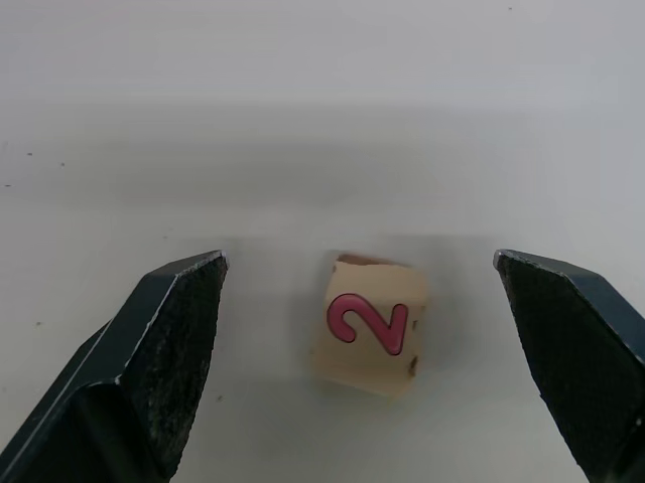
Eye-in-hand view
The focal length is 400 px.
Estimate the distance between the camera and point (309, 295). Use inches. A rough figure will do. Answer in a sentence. The distance from the camera to point (309, 295) is 4 inches.
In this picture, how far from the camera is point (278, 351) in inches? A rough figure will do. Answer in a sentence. Point (278, 351) has a depth from the camera of 4 inches.
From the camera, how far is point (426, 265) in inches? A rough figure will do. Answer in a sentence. Point (426, 265) sits 5 inches from the camera.
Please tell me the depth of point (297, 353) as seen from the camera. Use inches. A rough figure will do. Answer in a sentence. The photo places point (297, 353) at a depth of 4 inches.
